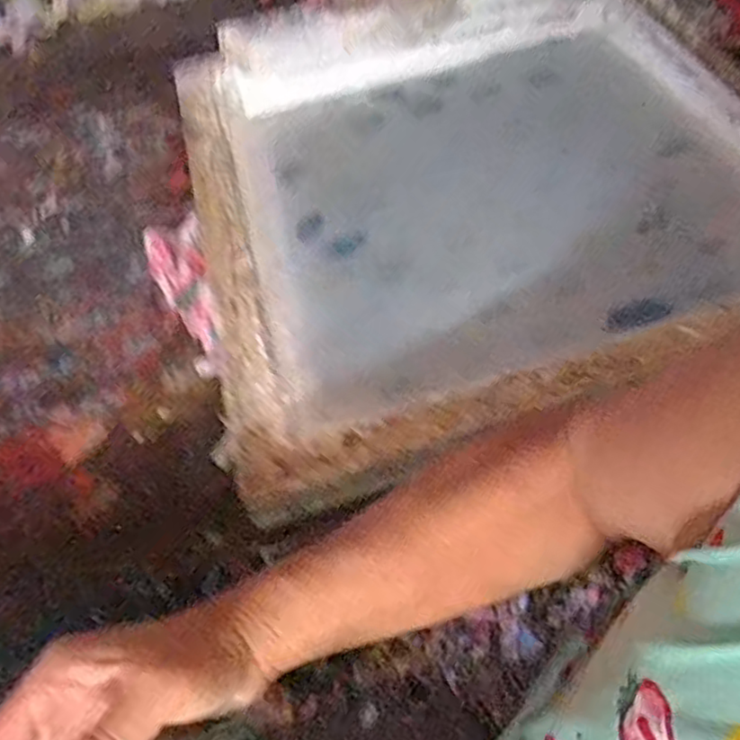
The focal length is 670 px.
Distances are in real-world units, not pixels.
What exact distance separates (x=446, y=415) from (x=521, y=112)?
0.476 meters

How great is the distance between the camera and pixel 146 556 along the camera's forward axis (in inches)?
24.16

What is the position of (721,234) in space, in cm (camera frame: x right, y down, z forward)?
(35.0, -13.5, 63.5)

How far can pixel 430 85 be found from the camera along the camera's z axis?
88.1 centimetres

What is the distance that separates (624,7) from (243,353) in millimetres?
708

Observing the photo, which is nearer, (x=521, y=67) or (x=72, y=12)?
(x=521, y=67)

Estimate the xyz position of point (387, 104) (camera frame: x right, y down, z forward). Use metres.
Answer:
(0.025, -0.350, 0.887)

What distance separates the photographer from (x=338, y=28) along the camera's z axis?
2.946 ft

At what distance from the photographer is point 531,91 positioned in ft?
2.678

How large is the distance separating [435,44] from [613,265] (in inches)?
17.24

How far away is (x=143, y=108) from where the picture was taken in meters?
0.961

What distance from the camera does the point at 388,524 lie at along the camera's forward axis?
1.275 feet

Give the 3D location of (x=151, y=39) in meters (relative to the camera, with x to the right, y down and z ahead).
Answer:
(-0.323, -0.496, 1.045)

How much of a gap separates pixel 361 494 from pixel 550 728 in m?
0.220

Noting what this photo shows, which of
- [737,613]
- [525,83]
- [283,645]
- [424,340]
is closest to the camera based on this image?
[737,613]

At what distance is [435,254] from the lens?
71.0cm

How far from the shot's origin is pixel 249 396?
1.885 feet

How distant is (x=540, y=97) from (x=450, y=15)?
18.2 centimetres

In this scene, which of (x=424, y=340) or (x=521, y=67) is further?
(x=521, y=67)

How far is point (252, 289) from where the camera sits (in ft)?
2.170

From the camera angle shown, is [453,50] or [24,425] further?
[453,50]

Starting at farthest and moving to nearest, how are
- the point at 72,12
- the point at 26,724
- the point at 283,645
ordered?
the point at 72,12
the point at 283,645
the point at 26,724

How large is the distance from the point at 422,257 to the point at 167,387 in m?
0.289
